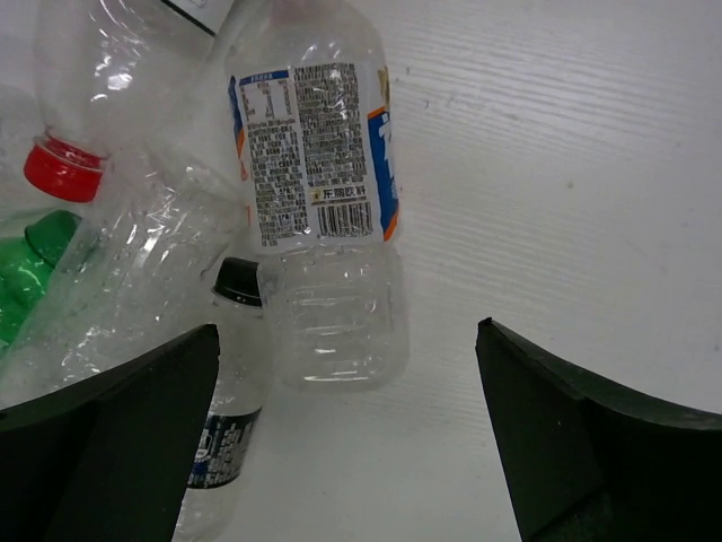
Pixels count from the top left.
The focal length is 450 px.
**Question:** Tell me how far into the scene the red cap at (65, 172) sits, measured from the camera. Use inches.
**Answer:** 8

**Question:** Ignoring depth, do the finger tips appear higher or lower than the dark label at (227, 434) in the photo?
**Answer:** higher

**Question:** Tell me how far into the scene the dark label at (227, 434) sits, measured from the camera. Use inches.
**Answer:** 9

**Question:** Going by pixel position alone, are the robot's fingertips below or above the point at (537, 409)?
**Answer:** above

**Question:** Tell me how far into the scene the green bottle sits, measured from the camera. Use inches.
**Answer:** 9

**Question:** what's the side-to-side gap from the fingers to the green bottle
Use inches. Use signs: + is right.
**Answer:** -7

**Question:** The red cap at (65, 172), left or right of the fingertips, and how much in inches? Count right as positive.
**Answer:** -5

